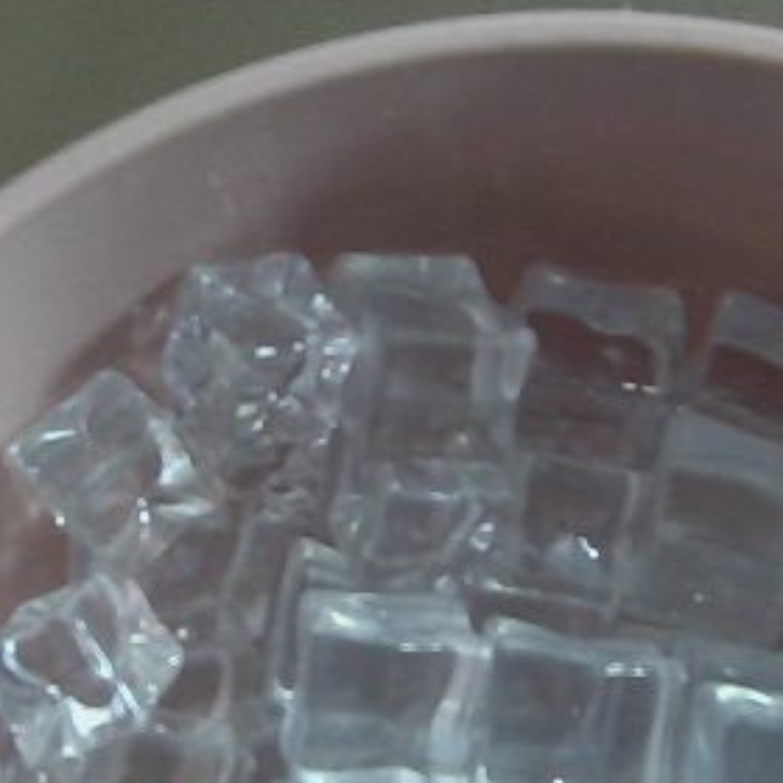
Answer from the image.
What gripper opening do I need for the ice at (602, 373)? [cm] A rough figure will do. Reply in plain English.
Something like 2 centimetres.
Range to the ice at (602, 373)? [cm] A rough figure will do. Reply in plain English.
I'd estimate 18 centimetres.
